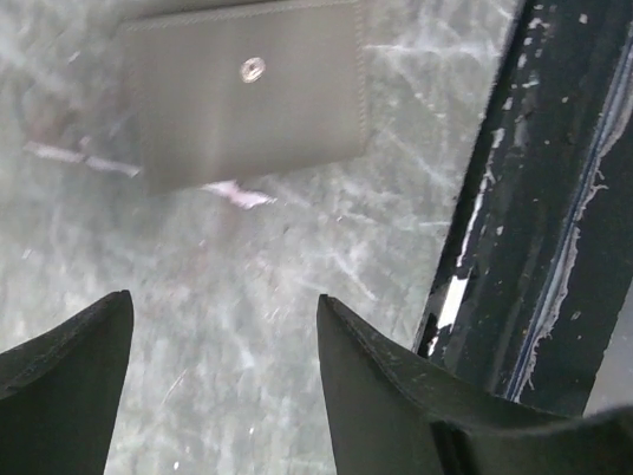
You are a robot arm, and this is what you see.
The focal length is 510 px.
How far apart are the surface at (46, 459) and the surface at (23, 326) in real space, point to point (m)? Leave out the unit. 0.173
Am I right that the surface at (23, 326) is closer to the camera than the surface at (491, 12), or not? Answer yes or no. yes
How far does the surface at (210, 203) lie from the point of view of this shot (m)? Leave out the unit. 0.244
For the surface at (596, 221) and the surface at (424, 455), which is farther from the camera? surface at (596, 221)
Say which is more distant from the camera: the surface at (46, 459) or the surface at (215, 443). surface at (215, 443)
